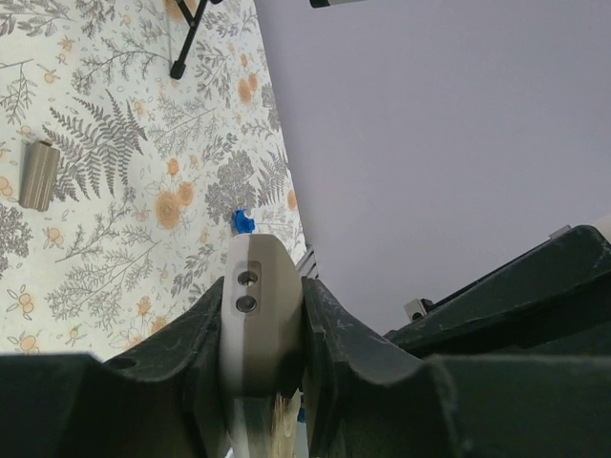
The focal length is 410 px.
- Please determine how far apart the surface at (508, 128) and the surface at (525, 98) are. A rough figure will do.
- 50 mm
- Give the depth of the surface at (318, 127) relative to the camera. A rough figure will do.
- 802 mm
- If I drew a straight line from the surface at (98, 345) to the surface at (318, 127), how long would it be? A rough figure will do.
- 566 mm
